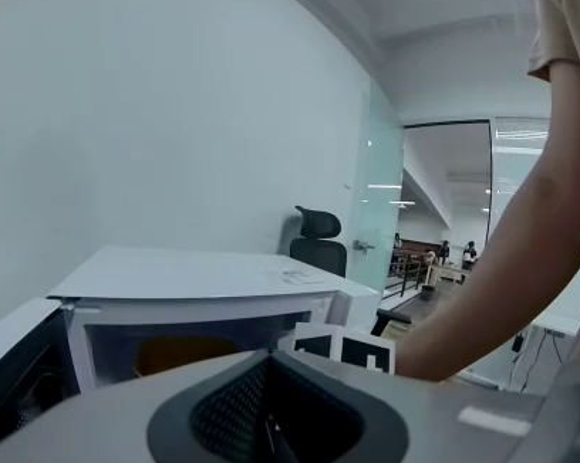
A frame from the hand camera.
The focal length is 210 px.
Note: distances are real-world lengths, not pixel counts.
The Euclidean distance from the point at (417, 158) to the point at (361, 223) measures 2.4 metres.
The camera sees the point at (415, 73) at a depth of 1.9 metres.
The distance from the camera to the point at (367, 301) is 0.3 metres.
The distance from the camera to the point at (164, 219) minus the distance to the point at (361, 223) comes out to -0.9 metres.
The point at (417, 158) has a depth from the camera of 3.1 metres.
